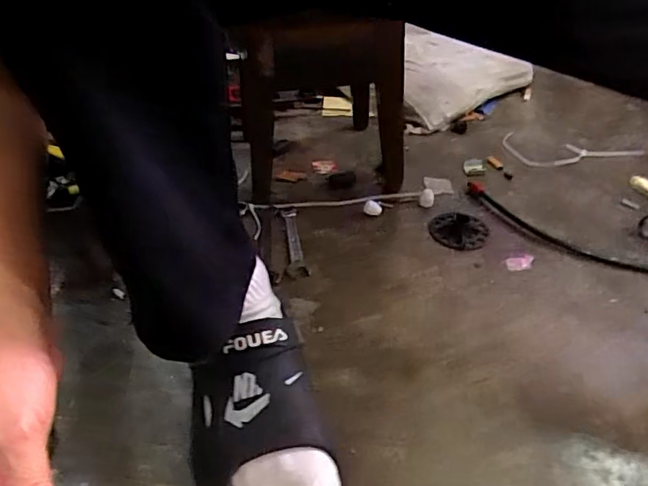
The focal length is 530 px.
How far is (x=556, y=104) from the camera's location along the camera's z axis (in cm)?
99.7

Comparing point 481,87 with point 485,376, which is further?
point 481,87

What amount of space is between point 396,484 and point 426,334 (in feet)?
0.567

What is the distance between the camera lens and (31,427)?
28.9 cm

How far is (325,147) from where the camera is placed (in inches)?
36.61

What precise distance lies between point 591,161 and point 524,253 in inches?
10.20

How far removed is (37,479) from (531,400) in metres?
0.421

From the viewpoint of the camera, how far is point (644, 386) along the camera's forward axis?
52.8cm

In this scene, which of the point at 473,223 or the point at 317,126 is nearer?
the point at 473,223

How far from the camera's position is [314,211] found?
2.424 feet

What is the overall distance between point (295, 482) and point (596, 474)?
254 mm

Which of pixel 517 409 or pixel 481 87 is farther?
pixel 481 87

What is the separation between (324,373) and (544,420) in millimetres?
206

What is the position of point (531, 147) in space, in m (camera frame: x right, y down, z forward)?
(0.332, -0.154, 0.874)

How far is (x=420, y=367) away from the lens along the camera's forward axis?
538mm

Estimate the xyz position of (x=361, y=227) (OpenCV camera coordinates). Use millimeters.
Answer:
(51, -21, 724)

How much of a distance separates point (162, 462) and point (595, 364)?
1.405 ft

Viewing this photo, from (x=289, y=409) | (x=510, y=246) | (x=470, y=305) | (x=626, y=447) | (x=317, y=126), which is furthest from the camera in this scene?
(x=317, y=126)

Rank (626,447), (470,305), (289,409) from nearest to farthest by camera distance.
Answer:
(289,409)
(626,447)
(470,305)

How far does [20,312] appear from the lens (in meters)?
0.318

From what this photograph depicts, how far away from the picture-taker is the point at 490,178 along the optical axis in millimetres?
811

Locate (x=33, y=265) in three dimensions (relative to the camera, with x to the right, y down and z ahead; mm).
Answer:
(-194, 15, 344)

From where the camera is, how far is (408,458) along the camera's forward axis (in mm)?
463
